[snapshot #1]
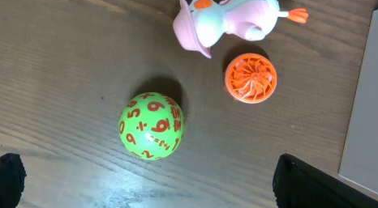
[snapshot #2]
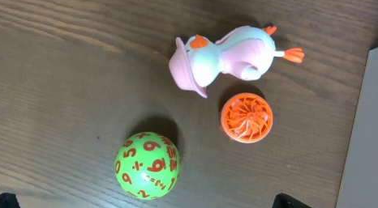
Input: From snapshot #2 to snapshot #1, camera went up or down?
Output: Down
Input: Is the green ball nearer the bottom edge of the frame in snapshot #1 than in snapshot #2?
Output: No
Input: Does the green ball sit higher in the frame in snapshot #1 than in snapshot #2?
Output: Yes
